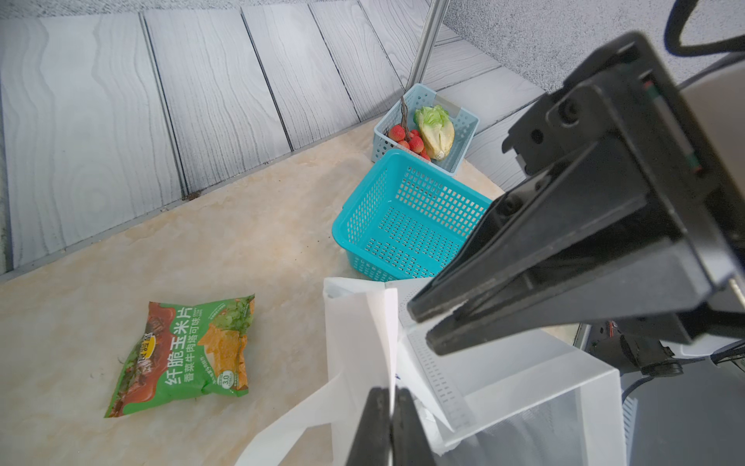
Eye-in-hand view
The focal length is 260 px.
(1) how far do I still have to push forward to be even with the snack packet
Use cm. A rough figure will do. Return JSON.
Solution: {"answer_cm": 16}
(2) In which lateral direction, left or right, does the snack packet sit relative to the gripper? Return JSON.
Solution: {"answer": "left"}
